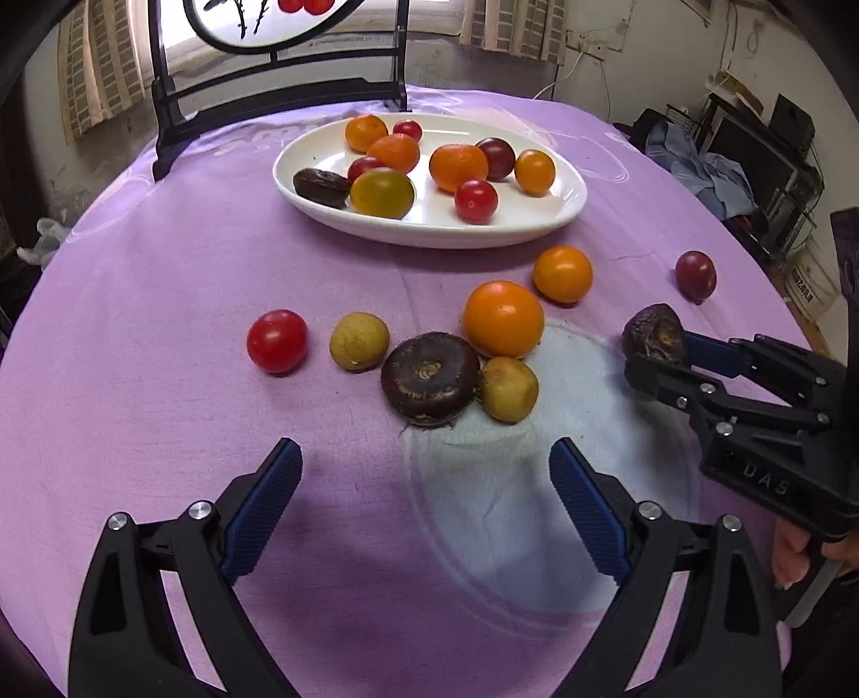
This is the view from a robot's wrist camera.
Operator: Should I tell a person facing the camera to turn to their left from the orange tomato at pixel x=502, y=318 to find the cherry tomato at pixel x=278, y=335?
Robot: no
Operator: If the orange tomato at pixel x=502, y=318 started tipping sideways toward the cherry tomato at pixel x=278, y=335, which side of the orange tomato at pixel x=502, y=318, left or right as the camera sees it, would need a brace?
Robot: left
